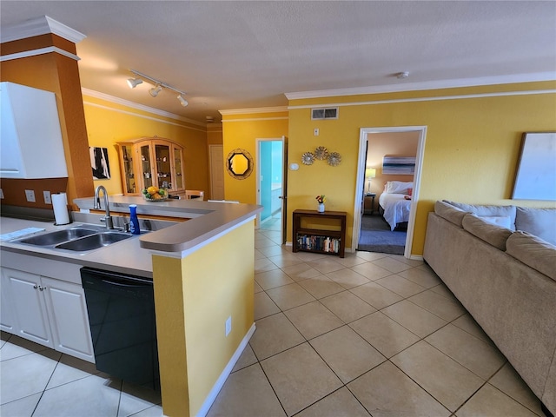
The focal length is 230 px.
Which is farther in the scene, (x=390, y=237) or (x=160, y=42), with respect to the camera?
(x=390, y=237)

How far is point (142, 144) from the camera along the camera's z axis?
4.27m

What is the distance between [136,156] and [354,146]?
3.80 m

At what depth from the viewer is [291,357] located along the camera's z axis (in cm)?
171

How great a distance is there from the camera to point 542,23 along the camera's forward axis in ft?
5.80

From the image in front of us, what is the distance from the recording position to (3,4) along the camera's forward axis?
160cm

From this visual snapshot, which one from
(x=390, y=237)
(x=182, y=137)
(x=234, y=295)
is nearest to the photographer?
(x=234, y=295)

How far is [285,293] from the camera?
2547 millimetres

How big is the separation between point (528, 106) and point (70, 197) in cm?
519

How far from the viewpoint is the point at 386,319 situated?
2139mm

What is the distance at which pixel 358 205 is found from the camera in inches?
143

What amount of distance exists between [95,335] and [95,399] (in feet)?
1.28

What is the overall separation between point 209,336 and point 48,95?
2.29 meters

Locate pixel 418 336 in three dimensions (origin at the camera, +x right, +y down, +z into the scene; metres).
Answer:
(1.18, 1.08, 1.92)

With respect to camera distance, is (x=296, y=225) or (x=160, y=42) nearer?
(x=160, y=42)

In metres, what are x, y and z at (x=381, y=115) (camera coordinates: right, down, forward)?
(1.50, -1.34, 3.31)

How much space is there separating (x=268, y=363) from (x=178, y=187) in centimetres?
441

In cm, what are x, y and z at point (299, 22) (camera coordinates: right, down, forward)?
(17, -146, 179)

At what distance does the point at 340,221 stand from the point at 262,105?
262cm

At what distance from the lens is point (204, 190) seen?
6449mm

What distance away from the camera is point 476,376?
156cm

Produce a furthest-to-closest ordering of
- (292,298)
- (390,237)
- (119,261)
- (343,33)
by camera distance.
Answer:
(390,237), (292,298), (343,33), (119,261)
